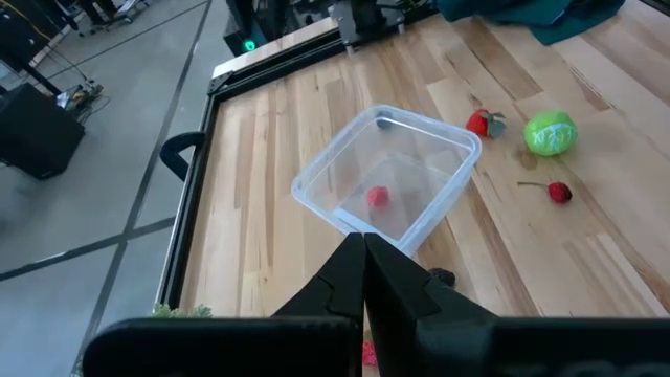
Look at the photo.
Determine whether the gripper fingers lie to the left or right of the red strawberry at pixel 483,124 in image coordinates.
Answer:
Left
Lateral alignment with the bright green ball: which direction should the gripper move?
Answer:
Right
